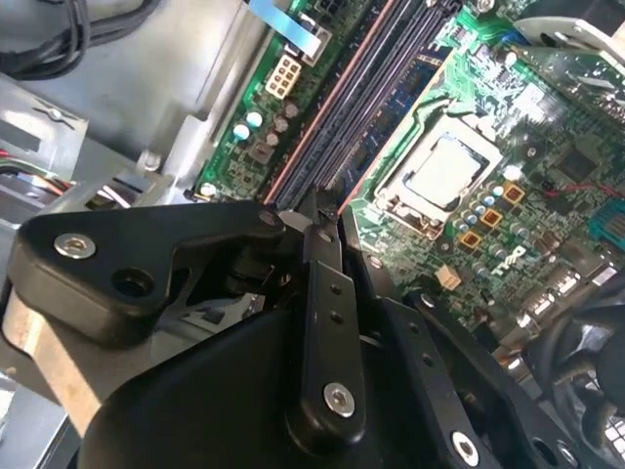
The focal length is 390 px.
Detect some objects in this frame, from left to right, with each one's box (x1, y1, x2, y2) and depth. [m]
- black cable: [0, 0, 162, 80]; 0.185 m
- black cable: [31, 0, 79, 75]; 0.184 m
- green computer motherboard: [196, 0, 625, 331]; 0.232 m
- black cooling fan: [524, 276, 625, 468]; 0.203 m

